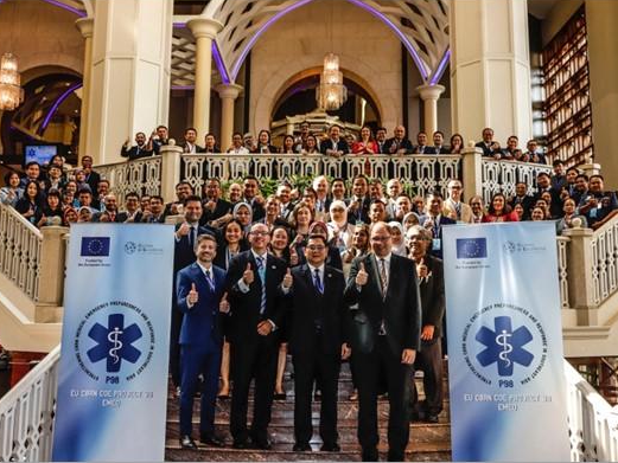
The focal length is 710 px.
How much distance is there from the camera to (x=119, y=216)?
7.37m

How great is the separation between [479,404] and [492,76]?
306 inches

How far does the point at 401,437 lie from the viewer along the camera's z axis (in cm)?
441

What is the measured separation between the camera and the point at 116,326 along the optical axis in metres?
4.49

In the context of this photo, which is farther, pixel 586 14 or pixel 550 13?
pixel 550 13

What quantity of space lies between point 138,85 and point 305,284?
7.48 meters

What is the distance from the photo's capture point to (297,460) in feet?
14.6

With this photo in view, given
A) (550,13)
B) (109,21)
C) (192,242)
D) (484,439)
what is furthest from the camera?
(550,13)

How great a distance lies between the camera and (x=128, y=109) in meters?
11.0

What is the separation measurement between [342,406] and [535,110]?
11.9 metres

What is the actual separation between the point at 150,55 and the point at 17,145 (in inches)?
321

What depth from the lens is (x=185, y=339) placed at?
4539 millimetres

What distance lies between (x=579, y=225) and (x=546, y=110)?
948 centimetres

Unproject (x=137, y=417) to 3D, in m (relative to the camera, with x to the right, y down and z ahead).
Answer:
(-1.06, 1.15, 4.36)

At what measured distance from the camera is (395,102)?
57.0 ft

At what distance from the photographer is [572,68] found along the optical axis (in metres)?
14.2

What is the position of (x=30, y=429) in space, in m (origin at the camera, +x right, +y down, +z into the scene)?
(-1.82, 1.30, 4.61)

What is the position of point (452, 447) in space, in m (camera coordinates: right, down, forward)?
(0.87, 1.32, 4.34)

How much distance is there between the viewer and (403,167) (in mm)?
9331

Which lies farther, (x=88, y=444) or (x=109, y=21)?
(x=109, y=21)

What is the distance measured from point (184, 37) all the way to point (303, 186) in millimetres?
7900

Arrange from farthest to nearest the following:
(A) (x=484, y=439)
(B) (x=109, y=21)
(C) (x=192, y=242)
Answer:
1. (B) (x=109, y=21)
2. (C) (x=192, y=242)
3. (A) (x=484, y=439)

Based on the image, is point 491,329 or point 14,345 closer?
point 491,329
